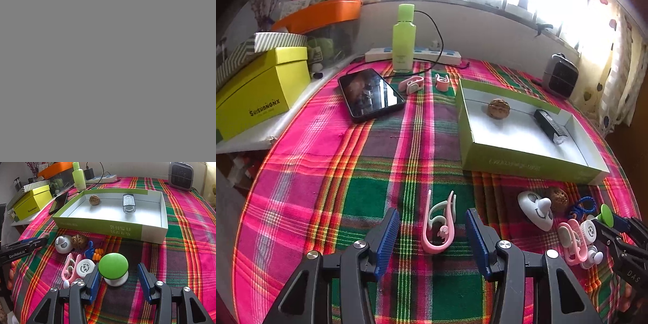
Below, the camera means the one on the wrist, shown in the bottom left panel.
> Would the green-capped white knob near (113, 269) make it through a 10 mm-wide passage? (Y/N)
N
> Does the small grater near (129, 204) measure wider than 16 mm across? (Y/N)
Y
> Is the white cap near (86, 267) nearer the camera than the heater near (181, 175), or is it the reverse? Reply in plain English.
In this photo, of the white cap near (86, 267) and the heater near (181, 175), the one closer to the camera is the white cap.
